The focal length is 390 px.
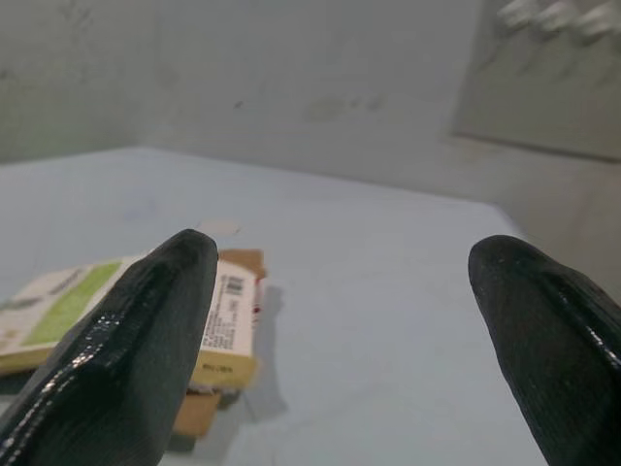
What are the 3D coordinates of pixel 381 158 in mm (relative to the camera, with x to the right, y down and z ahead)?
(160, -155, 855)

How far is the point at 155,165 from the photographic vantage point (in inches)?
30.23

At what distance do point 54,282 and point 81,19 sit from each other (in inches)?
33.44

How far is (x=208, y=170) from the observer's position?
78.7cm

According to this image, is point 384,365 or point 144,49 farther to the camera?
point 144,49

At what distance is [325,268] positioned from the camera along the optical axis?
38.7cm

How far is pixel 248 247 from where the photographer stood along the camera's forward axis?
0.41 meters

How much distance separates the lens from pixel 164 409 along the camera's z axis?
71 millimetres

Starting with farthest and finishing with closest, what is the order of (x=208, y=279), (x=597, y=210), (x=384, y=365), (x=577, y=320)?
(x=597, y=210)
(x=384, y=365)
(x=208, y=279)
(x=577, y=320)

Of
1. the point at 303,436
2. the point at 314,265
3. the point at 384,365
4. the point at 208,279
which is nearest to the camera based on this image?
the point at 208,279

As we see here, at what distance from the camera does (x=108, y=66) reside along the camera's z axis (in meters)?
0.88

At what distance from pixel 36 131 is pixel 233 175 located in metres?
0.55

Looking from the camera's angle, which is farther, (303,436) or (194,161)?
(194,161)

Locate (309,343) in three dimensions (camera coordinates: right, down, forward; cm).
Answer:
(0.1, 7.8, 26.9)

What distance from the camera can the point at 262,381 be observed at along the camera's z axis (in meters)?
0.23

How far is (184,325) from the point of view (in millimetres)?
78

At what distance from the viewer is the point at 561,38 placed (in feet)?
2.17

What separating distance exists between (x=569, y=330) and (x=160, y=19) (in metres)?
0.98

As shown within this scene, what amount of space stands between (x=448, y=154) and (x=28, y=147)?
100.2 centimetres

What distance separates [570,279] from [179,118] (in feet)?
3.00

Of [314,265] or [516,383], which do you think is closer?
[516,383]

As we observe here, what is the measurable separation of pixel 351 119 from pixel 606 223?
1.920 ft

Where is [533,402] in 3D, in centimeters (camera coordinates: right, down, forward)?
(4.3, 3.3, 7.5)
